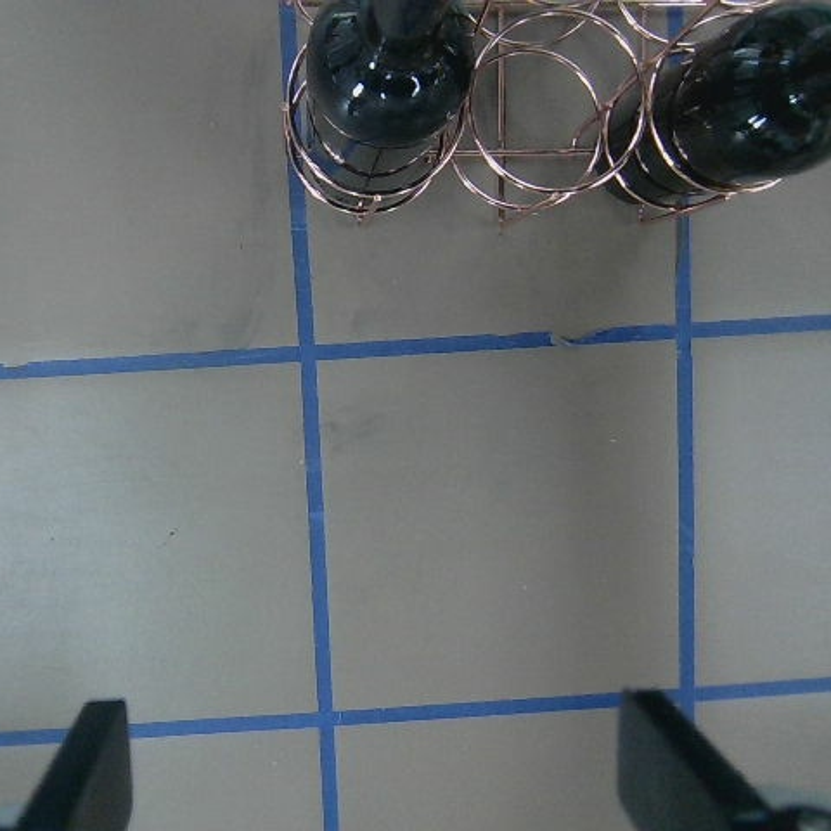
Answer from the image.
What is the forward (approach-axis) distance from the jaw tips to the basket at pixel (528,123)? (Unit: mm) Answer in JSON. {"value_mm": 351}
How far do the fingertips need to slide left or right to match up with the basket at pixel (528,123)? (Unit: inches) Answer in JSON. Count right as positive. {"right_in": 5}
